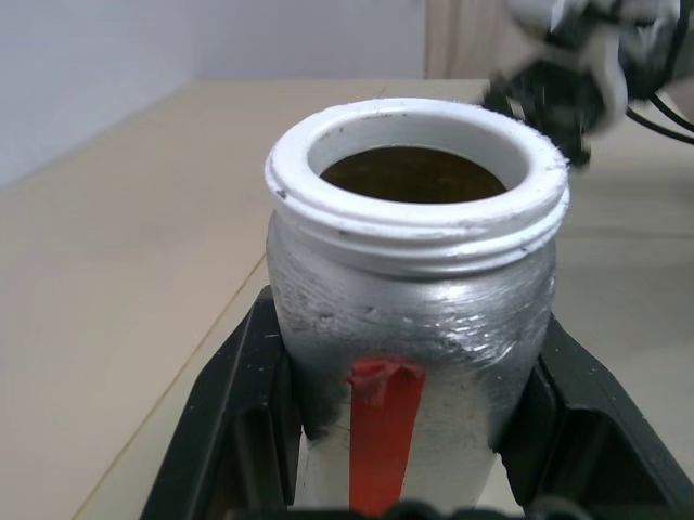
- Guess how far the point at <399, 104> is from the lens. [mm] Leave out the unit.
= 67
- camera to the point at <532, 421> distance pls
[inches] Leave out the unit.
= 2.6
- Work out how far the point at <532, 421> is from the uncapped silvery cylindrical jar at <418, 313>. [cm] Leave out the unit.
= 2.9
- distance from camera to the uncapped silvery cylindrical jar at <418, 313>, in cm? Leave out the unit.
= 5.3
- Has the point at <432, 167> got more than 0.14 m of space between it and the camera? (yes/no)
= No.
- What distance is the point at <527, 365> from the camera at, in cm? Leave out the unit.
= 6.2
